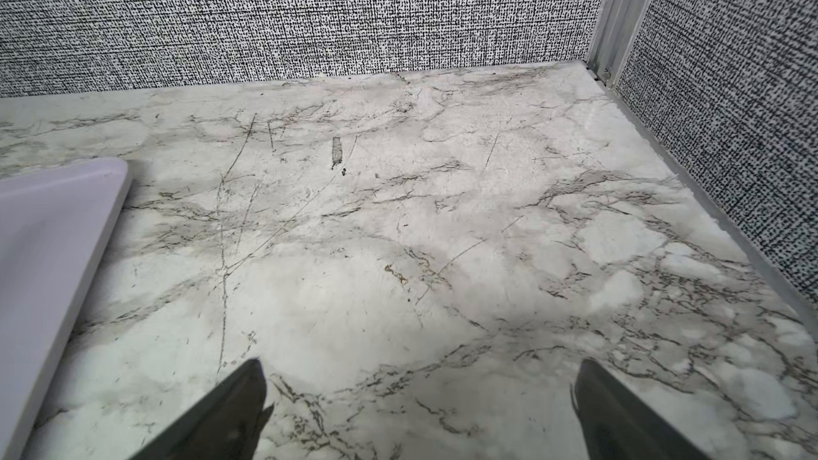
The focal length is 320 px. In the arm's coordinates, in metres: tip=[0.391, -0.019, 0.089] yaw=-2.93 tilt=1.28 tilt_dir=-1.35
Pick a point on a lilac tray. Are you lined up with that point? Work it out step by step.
Lilac tray: pixel (52, 211)
Where the gripper would land if it went straight down: (426, 442)
Error right in the picture ~ -0.298 m
Error up in the picture ~ 0.148 m
Picture right, in the arm's axes = (cos(yaw), sin(yaw)) = (cos(-2.93), sin(-2.93)) = (-0.978, -0.210)
Picture up, in the arm's axes = (-sin(yaw), cos(yaw)) = (0.210, -0.978)
Move = error right * picture right + error up * picture up = -0.298 * (-0.978, -0.210) + 0.148 * (0.210, -0.978) = (0.323, -0.082) m
New position = tip + move = (0.391, -0.019) + (0.323, -0.082) = (0.714, -0.101) m
Distance to move = sqrt(0.323**2 + (-0.082)**2) = 0.333 m
Lined up (within 0.02 m)? 0.333 >= 0.02, so no
